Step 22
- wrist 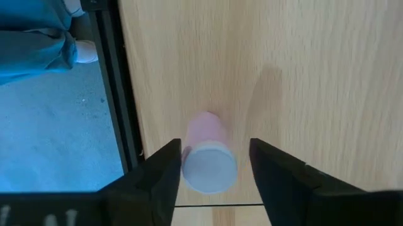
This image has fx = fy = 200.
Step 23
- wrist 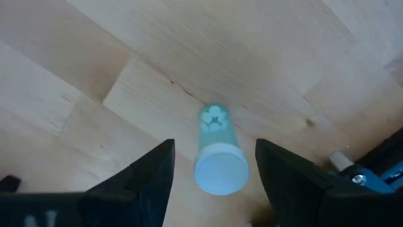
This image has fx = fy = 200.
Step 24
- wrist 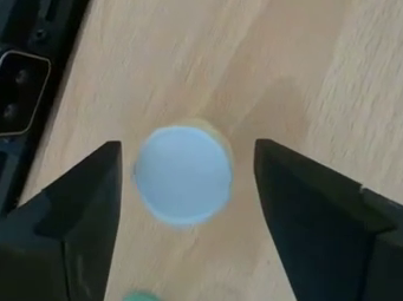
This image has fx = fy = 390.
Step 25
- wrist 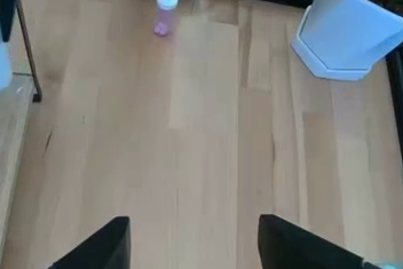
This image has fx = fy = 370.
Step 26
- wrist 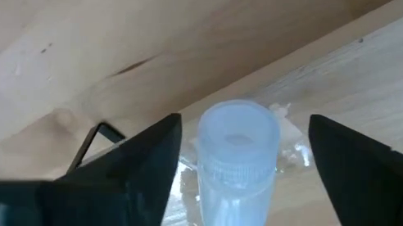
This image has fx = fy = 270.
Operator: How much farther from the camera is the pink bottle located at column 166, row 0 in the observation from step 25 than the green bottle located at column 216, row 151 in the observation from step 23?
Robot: 377 mm.
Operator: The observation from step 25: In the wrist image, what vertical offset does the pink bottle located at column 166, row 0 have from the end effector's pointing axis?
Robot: Up by 97 mm.
